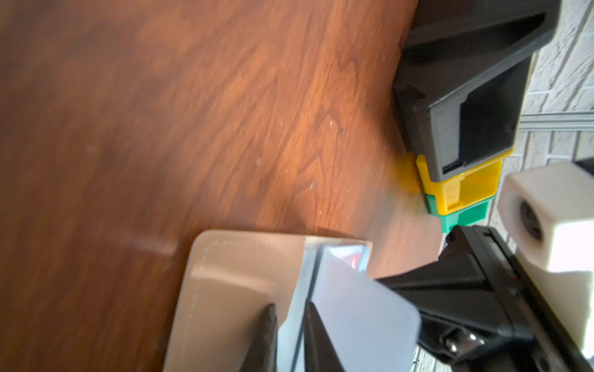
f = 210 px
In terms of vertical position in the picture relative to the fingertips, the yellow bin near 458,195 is further up.
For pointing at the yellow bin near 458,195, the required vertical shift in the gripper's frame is down.
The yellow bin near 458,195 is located 28.6 cm from the end effector's fingertips.
